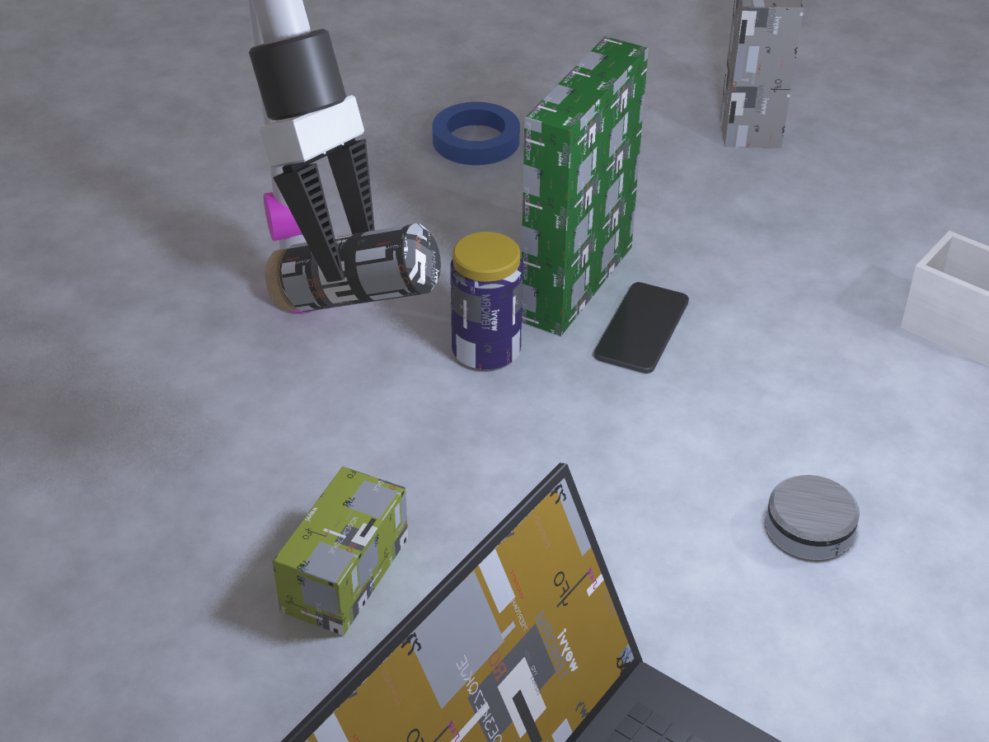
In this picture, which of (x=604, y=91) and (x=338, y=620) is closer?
(x=338, y=620)

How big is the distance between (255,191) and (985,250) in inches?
34.26

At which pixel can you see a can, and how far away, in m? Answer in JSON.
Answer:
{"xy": [812, 517], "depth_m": 1.377}

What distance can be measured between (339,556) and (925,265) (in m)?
0.724

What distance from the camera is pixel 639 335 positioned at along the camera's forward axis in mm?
1613

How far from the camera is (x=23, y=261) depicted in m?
1.720

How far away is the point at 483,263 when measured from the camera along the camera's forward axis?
149.8 cm

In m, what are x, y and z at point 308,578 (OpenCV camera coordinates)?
(-0.162, 0.181, 1.279)

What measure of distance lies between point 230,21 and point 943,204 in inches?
41.26

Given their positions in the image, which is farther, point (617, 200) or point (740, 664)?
point (617, 200)

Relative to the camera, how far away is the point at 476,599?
3.682ft

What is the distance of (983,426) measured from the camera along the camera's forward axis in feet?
4.987

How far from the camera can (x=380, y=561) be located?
1.346 m

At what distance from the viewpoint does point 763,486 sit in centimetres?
145.4

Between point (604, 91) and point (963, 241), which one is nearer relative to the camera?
point (604, 91)

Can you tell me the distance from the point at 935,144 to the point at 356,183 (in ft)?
3.137

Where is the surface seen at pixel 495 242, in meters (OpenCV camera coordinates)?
(0.001, -0.133, 1.525)

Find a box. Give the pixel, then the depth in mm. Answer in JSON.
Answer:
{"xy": [341, 550], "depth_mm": 1295}

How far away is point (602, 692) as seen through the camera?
4.075 ft
